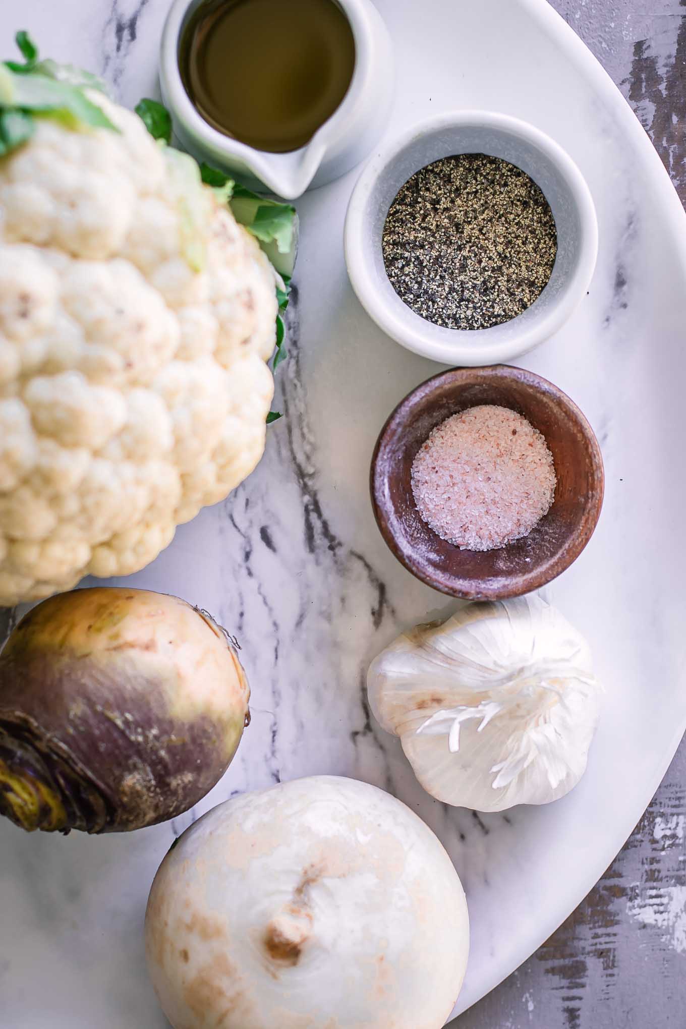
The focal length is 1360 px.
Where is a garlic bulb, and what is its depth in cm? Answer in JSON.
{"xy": [491, 704], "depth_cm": 35.2}
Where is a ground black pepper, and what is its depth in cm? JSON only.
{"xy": [470, 242], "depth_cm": 36.6}
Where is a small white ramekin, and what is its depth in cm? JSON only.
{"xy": [528, 161], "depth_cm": 35.9}
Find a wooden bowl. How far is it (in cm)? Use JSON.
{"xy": [522, 552], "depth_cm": 36.6}
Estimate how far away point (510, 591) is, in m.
0.357
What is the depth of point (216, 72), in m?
0.353
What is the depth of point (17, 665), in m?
0.333
